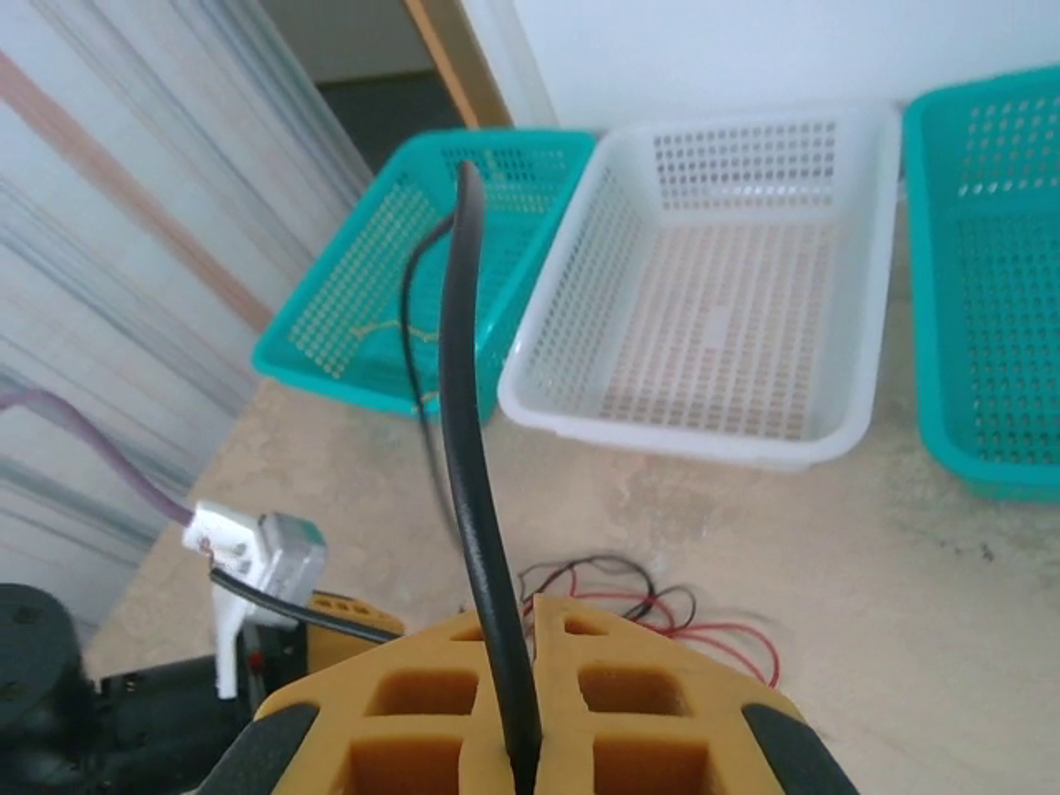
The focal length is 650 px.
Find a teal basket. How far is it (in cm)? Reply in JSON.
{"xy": [981, 139], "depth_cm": 53.3}
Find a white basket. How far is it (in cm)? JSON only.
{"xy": [704, 315], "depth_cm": 60.6}
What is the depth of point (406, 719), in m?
0.062
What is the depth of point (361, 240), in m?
0.739
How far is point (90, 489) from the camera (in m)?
0.708
